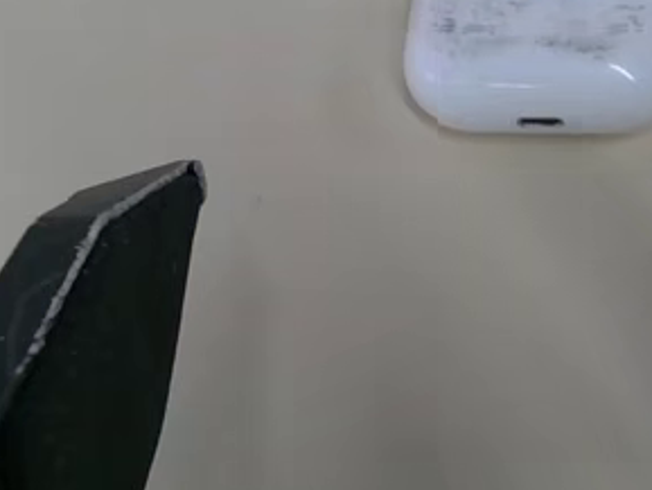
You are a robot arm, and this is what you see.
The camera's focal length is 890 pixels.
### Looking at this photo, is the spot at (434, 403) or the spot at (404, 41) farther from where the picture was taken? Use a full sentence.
In this photo, of the spot at (434, 403) and the spot at (404, 41), the more distant one is the spot at (404, 41).

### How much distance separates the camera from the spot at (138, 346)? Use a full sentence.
Judging by eye, the spot at (138, 346) is 8.4 centimeters from the camera.

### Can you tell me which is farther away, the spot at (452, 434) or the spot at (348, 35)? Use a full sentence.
Measured from the camera, the farther of the spot at (452, 434) and the spot at (348, 35) is the spot at (348, 35).

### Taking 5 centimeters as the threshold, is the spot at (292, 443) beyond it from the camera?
yes

